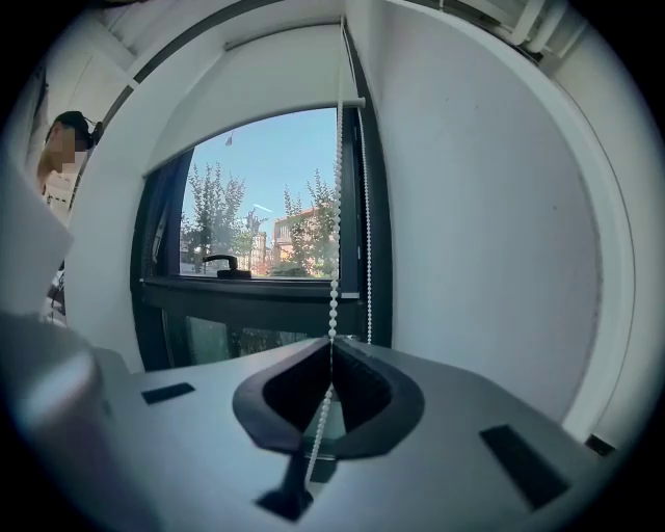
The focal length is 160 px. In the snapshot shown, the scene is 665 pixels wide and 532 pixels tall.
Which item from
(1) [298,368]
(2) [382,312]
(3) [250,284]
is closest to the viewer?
(1) [298,368]

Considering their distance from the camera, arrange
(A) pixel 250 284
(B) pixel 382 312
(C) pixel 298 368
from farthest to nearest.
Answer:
1. (A) pixel 250 284
2. (B) pixel 382 312
3. (C) pixel 298 368

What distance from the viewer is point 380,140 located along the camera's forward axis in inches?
9.74

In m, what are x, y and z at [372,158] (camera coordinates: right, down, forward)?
(0.072, -0.190, 0.247)

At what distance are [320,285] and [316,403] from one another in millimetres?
216

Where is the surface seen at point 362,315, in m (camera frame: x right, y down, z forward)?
(0.055, 0.096, 0.281)

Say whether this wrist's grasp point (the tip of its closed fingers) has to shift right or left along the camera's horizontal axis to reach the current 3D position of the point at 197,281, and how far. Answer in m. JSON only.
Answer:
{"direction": "left", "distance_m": 0.314}

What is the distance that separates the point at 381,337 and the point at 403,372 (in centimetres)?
18.0

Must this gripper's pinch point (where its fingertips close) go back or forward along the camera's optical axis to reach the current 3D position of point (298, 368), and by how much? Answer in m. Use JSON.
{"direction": "back", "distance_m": 0.036}

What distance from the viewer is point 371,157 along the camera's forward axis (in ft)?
0.81

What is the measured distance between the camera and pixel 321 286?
0.943ft

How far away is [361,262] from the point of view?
27.7 cm

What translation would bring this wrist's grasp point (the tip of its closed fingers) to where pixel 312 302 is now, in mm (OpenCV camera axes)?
(-31, 20, 180)

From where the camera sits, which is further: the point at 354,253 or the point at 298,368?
the point at 354,253

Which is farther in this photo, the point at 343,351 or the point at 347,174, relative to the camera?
the point at 347,174

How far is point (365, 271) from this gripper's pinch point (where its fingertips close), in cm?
19.1

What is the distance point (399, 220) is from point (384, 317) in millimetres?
148

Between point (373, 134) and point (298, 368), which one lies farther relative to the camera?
point (373, 134)

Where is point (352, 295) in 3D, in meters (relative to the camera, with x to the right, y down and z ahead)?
(0.035, 0.055, 0.269)

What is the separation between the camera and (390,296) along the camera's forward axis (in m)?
0.23

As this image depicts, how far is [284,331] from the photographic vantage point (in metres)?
0.29

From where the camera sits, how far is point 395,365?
66mm

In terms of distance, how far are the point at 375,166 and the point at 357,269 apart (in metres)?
0.19

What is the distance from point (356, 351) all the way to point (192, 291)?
422mm

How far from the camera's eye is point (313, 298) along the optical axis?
28.3cm

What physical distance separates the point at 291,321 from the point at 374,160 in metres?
0.34

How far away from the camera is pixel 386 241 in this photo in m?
0.23
